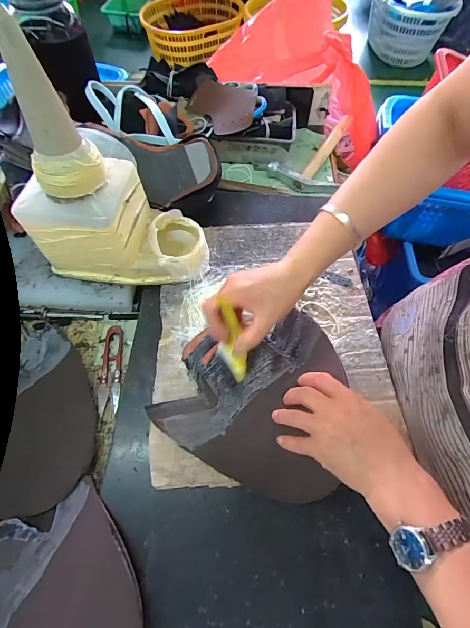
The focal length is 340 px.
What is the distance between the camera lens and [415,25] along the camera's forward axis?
204.6 cm

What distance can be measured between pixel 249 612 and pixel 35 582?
0.654ft

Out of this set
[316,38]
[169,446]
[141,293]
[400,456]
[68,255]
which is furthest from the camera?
[316,38]

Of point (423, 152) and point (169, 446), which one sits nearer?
point (423, 152)

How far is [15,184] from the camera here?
0.481 metres

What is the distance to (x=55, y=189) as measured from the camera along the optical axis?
348 millimetres

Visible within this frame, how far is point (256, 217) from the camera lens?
534mm

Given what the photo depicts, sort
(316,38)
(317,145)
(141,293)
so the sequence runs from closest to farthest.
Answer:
(141,293) < (317,145) < (316,38)

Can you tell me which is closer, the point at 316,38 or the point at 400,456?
the point at 400,456

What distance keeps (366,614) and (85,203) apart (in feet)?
1.567

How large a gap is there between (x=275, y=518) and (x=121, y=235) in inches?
13.50

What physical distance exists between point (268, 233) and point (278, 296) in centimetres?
19.5

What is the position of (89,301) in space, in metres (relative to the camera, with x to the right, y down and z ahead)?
(-0.197, -0.017, 0.457)

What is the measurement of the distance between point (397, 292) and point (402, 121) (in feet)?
2.868

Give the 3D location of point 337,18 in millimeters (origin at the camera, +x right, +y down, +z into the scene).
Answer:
(602, -1732, 1883)

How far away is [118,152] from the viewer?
1.496 feet

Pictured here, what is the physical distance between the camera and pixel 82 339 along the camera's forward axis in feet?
1.507

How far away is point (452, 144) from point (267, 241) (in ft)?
0.824

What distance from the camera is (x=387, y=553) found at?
33.1cm

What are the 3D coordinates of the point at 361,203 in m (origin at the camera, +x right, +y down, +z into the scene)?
(0.127, -0.112, 0.334)

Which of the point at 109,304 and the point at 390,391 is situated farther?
the point at 109,304

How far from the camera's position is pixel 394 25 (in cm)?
205.3

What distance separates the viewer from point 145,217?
0.451 metres
